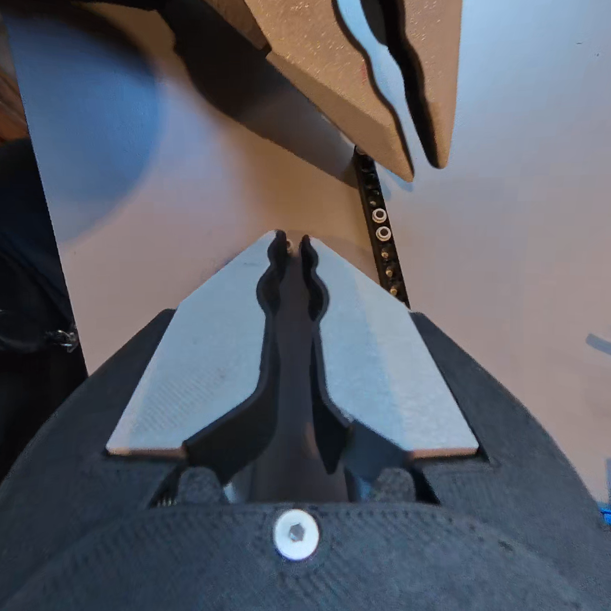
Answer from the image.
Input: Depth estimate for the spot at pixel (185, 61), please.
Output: I'd say 17.9 cm.
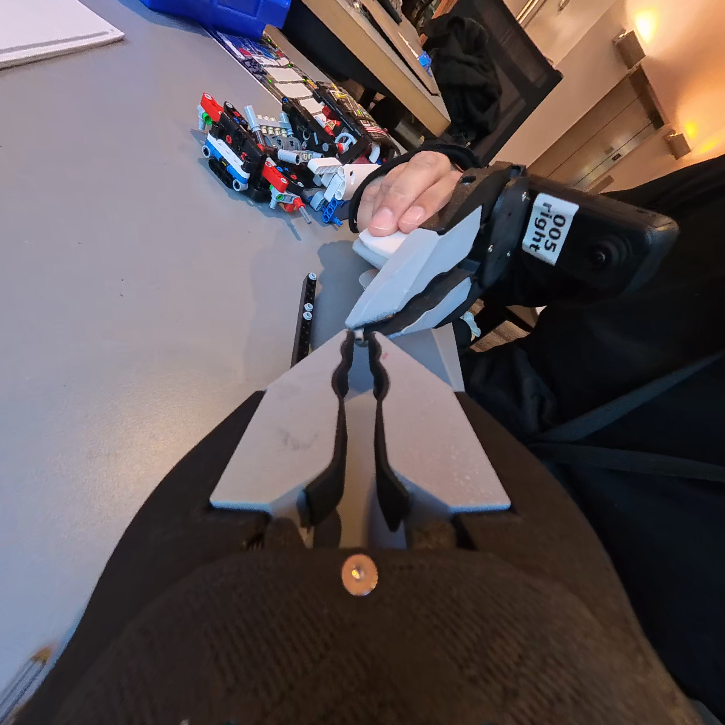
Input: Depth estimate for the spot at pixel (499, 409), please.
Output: I'd say 32.7 cm.
